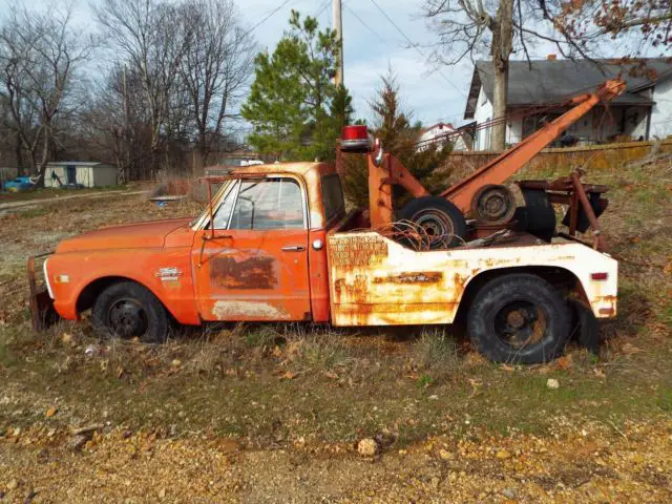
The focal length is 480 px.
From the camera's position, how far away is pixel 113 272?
4480mm

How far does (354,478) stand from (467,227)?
2.62 meters

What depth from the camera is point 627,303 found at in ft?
17.0

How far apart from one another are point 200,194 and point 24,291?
10.8 metres

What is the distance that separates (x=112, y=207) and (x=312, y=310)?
15869mm

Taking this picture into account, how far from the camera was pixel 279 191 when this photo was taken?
4344 mm

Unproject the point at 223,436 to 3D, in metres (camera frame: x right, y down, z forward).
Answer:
(-0.77, 1.26, 3.27)

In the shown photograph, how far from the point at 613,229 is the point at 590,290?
16.1ft

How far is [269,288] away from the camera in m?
4.24

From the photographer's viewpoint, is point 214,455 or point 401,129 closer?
point 214,455

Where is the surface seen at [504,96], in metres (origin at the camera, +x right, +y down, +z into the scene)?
(6.66, -6.16, 18.97)

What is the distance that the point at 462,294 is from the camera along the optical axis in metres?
4.02

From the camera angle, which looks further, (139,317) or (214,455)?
(139,317)

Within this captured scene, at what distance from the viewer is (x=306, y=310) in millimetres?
4234

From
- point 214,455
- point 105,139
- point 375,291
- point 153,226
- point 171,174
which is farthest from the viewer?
point 105,139

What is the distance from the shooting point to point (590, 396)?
356 centimetres

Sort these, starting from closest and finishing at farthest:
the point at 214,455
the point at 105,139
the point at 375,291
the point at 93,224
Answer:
the point at 214,455
the point at 375,291
the point at 93,224
the point at 105,139

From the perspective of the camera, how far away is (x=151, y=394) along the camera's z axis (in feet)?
12.5

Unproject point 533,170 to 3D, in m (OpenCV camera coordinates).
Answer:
(5.61, -2.31, 13.61)

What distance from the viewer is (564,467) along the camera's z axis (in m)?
2.83

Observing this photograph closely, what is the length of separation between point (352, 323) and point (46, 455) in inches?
93.8

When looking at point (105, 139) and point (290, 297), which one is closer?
point (290, 297)

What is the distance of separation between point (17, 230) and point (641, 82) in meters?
28.1
